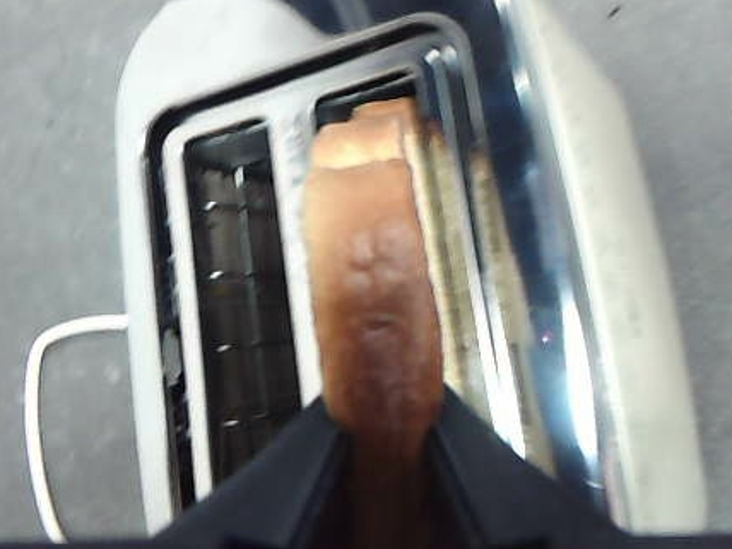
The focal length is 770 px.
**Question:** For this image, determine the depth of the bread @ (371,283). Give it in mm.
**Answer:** Roughly 100 mm.

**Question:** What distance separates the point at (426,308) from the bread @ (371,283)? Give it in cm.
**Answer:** Roughly 0.9 cm.

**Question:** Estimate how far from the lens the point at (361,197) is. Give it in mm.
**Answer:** Roughly 104 mm.

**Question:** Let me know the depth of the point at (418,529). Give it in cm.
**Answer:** Roughly 10.7 cm.

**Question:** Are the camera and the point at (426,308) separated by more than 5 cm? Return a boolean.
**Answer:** True

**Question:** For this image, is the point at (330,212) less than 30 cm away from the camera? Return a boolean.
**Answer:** True

